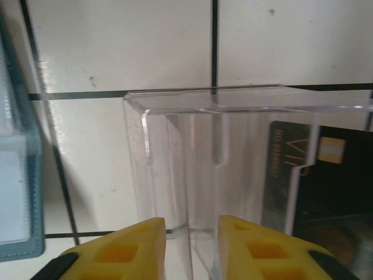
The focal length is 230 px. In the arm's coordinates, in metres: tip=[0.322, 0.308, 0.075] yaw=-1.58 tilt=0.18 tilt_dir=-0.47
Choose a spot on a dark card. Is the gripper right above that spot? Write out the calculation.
Dark card: pixel (335, 181)
Spot straight below the gripper: (183, 169)
Gap right in the image ≈ 0.063 m
Gap up in the image ≈ 0.014 m, ignoring height (the point only appears below the landing spot because of the viewpoint)
Image right, in the arm's axes = (cos(yaw), sin(yaw)) = (cos(-1.58), sin(-1.58)) = (-0.009, -1.000)
Image up, in the arm's axes = (-sin(yaw), cos(yaw)) = (1.000, -0.009)
Move = gap right × image right + gap up × image up = 0.063 × (-0.009, -1.000) + 0.014 × (1.000, -0.009) = (0.013, -0.063) m
New position = tip + move = (0.322, 0.308) + (0.013, -0.063) = (0.335, 0.245) m
Length of the move = √(0.013² + (-0.063)²) = 0.064 m
Lined up (within 0.02 m)? 0.064 ≥ 0.02, so no
